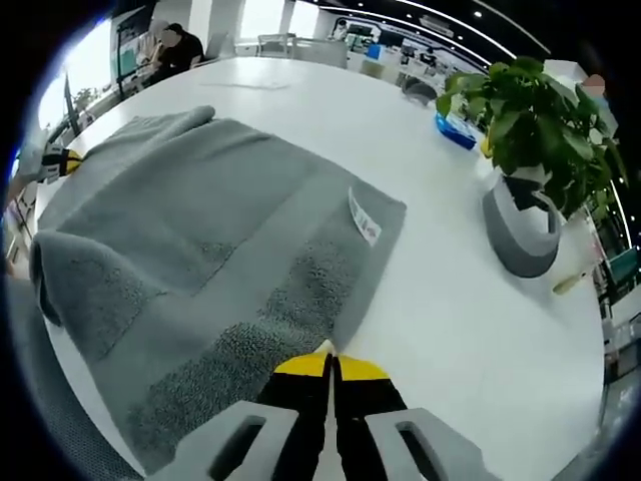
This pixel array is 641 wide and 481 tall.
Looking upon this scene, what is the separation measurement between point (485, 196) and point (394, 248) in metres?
0.23

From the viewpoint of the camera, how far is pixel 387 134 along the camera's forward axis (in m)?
0.30

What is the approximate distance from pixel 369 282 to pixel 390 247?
4.1cm

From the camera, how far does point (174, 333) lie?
101 millimetres

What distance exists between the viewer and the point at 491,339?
0.473 feet

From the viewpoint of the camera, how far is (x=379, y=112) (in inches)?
14.47

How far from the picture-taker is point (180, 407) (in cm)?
7.8

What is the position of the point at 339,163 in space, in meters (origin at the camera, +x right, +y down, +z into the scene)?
(0.013, -0.102, 0.225)

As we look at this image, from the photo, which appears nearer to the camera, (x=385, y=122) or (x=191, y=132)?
(x=191, y=132)

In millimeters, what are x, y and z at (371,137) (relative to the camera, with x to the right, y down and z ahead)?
(66, -176, 283)

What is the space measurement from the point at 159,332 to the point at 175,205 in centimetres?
10.9

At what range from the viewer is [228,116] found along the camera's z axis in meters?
0.26

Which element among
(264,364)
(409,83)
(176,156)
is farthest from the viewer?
(409,83)

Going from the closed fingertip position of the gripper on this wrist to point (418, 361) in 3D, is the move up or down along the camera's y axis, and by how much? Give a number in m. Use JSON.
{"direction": "down", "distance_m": 0.021}

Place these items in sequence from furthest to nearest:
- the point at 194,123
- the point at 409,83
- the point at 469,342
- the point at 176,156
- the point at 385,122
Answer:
the point at 409,83 → the point at 385,122 → the point at 194,123 → the point at 176,156 → the point at 469,342

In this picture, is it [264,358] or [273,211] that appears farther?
[273,211]

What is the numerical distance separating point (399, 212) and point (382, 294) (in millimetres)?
90

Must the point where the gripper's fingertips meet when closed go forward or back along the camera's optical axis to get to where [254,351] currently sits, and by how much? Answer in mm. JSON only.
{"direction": "back", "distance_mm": 20}

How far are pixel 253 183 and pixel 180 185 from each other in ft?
0.25

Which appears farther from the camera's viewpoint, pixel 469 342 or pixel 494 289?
pixel 494 289

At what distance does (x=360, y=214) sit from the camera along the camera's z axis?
0.18 m

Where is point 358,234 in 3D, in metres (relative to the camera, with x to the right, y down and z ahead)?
(0.024, -0.015, 0.167)

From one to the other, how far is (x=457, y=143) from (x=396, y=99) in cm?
24.7

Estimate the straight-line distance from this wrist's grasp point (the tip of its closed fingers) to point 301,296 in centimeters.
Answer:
4.0

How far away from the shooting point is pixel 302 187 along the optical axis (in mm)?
183

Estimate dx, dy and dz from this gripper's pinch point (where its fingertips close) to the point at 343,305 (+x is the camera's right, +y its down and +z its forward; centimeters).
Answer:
(-0.1, -2.1, 0.9)

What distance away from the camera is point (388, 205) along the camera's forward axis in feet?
0.65
